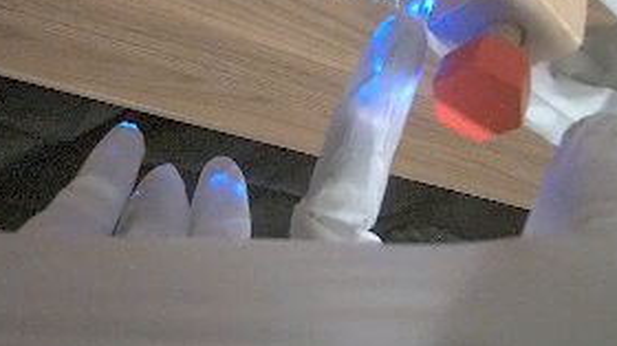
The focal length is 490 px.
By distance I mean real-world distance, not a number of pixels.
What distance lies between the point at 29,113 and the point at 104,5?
0.176 m

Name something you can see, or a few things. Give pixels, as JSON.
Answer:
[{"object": "red screw", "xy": [479, 87]}]

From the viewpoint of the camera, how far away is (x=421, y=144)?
0.573 metres

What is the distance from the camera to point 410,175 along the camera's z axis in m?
0.648

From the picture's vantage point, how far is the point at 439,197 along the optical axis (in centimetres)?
67.2

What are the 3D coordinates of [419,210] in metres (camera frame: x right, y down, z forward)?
(0.142, 0.046, 0.653)

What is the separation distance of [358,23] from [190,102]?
0.203m

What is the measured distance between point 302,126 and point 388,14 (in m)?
0.184

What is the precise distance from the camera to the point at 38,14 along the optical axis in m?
0.402

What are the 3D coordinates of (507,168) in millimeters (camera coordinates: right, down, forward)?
(238, -4, 619)

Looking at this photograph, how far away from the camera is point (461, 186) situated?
67.1 cm

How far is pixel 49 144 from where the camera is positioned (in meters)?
0.496

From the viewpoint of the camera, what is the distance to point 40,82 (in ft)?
1.621

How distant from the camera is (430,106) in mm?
504
